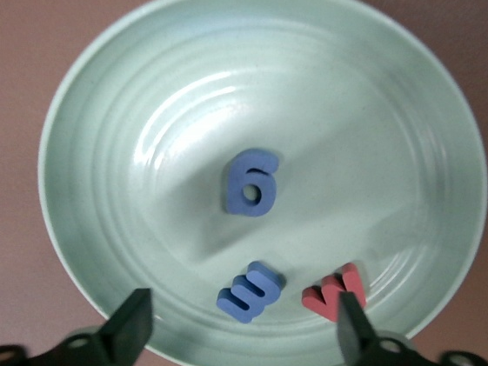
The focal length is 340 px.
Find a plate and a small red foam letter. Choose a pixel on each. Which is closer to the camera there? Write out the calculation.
Plate: pixel (221, 69), depth: about 14.6 cm
Small red foam letter: pixel (321, 301), depth: about 18.6 cm
Compare the depths: 14.6 < 18.6
Closer to the camera: plate
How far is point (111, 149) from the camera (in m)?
0.16
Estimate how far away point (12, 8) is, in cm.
14.8
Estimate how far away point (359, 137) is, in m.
0.15
